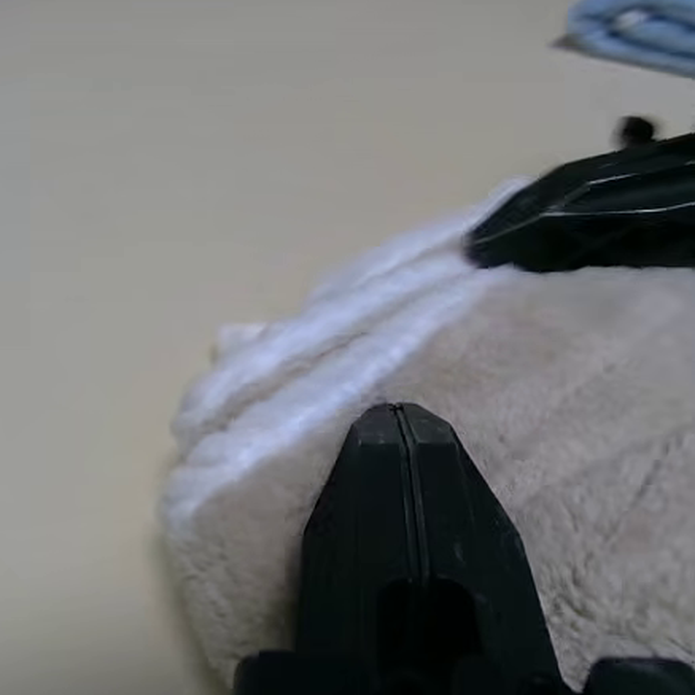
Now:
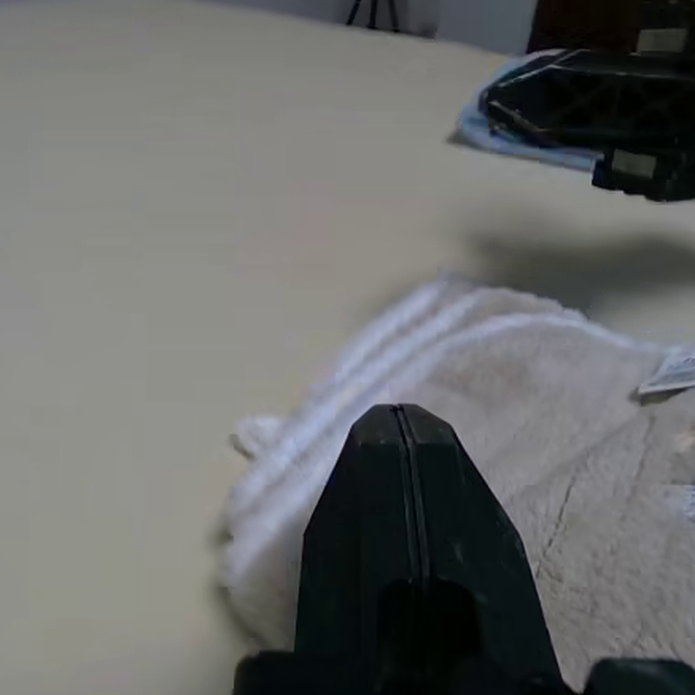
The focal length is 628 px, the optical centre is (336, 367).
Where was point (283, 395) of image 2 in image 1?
[277, 299]
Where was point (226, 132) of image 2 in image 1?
[295, 21]
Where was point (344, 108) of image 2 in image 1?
[436, 5]
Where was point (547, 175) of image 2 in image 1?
[671, 88]
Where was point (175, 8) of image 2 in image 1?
out of view
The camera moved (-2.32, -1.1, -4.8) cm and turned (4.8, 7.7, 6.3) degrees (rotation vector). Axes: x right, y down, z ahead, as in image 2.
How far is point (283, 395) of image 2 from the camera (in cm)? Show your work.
Same point in image 1: (277, 299)
Lens distortion: small
Without the rotation = (277, 299) rotated by (-4.8, -7.7, -6.3) degrees = (187, 363)
Shift in x = 187 - 283 = -96 px
Pixels from centre = 187 - 336 = -149 px
Depth = (focal length · move right - pixels from centre · move ahead) / shift = (628 · (-2.32) - (-149) · (-4.8)) / (-96) = (-1456.96 - 715.2) / (-96) = -2172.16 / (-96) = 22.6 cm
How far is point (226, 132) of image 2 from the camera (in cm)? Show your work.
Same point in image 1: (295, 21)
Lens distortion: small
Without the rotation = (295, 21) rotated by (-4.8, -7.7, -6.3) degrees = (178, 91)
Shift in x = 178 - 226 = -48 px
Pixels from centre = 178 - 336 = -158 px
Depth = (focal length · move right - pixels from centre · move ahead) / shift = (628 · (-2.32) - (-158) · (-4.8)) / (-48) = (-1456.96 - 758.4) / (-48) = -2215.36 / (-48) = 46.2 cm
